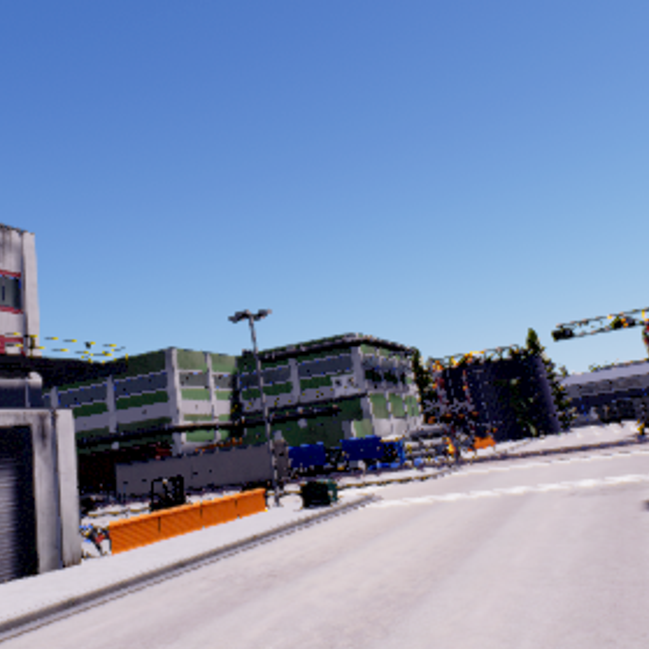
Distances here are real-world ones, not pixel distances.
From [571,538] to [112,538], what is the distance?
15.0m

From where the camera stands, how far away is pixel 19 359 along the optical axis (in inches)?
1205

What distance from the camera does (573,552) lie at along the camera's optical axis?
18.0 meters

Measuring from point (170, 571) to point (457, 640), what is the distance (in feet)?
40.2

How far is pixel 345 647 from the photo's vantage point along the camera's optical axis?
1203 cm

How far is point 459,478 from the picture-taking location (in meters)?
50.0

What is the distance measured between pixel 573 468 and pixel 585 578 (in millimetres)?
31154

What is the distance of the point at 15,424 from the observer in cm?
2318

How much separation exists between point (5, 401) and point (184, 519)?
1011 cm

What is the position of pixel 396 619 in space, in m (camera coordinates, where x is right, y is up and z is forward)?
(0.98, -4.59, 13.46)

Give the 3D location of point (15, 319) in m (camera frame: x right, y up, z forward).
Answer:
(-15.28, 0.27, 35.10)

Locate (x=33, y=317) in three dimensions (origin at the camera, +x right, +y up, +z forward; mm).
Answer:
(-14744, 407, 36129)

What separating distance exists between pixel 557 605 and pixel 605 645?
244cm

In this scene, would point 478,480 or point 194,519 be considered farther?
point 478,480

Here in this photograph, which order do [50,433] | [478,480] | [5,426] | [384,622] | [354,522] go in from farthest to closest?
[478,480] → [354,522] → [50,433] → [5,426] → [384,622]

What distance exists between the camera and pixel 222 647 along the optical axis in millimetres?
12833

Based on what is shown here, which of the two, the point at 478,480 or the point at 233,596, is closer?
the point at 233,596

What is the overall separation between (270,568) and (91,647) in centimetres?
753

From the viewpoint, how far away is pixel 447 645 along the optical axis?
11.6 meters

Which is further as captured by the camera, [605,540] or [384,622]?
[605,540]

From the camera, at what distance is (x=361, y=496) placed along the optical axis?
3977 cm

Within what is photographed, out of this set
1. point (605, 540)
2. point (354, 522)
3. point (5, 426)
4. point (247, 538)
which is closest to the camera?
point (605, 540)

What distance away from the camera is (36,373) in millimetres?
35724
